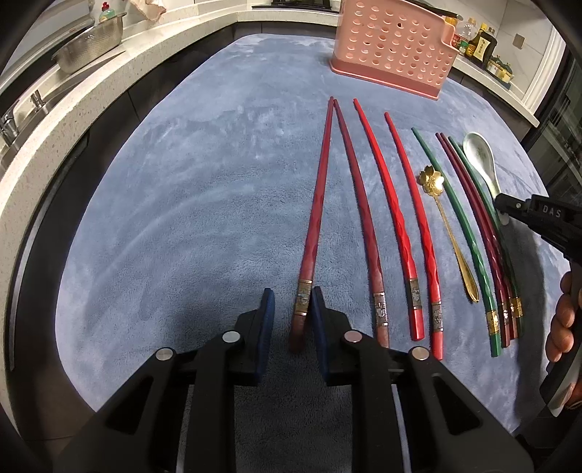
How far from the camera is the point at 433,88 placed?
0.807ft

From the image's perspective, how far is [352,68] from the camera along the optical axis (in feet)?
0.808

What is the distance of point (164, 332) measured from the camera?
0.357 feet

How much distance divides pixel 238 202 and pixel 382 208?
10.3 cm

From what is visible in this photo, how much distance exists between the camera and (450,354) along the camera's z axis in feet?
0.353

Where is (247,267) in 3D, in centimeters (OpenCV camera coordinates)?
(-2.6, 1.8, 13.0)

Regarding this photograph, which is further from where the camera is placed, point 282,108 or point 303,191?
point 282,108

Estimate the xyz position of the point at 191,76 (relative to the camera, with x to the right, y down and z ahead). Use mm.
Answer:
(-148, -236, 244)

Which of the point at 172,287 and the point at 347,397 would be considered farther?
the point at 172,287

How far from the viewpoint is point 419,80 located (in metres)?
0.238

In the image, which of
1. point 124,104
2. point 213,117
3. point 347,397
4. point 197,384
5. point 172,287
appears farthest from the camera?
point 124,104

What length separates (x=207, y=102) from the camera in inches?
8.17

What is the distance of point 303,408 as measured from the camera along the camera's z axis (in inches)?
3.77

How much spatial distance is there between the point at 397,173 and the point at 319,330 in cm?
14.9

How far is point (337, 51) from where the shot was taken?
0.233 metres

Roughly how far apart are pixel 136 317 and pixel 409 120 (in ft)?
1.062

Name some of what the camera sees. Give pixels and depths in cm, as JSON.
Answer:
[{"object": "gold flower-headed spoon", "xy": [433, 182], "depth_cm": 15.9}]

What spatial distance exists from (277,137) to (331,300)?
139mm
